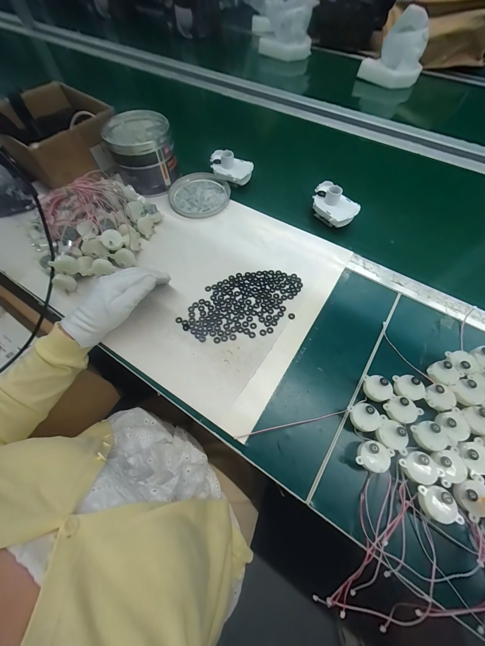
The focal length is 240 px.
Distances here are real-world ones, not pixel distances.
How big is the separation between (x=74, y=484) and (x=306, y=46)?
1.35 metres

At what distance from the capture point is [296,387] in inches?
13.24

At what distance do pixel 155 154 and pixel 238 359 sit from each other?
41.7 centimetres

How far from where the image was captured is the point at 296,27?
2.694 ft

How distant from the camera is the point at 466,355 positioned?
1.070ft

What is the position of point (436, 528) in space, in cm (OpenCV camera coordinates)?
(21.1, 22.4, 26.1)

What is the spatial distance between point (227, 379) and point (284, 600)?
38.53 inches

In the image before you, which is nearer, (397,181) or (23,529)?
(23,529)

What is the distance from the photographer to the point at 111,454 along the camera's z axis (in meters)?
0.30

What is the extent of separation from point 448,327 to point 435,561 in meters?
0.30

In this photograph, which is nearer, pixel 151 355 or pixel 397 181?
pixel 151 355

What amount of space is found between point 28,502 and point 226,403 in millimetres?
202

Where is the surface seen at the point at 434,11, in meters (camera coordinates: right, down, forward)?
(0.568, -0.924, 0.710)

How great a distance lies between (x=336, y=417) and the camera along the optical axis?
31.7cm

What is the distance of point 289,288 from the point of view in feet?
1.35

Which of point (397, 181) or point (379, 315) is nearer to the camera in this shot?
point (379, 315)

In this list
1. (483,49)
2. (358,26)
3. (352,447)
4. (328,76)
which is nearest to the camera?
(352,447)

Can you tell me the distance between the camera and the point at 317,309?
39.2cm

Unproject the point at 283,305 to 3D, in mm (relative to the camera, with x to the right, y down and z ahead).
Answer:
(67, -28, 396)

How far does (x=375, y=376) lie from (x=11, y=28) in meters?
1.77

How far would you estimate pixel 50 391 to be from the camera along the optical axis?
1.122 feet

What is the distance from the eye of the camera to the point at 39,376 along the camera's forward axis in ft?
1.06

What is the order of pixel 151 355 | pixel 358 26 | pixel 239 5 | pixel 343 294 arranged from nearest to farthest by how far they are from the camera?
pixel 151 355 < pixel 343 294 < pixel 358 26 < pixel 239 5
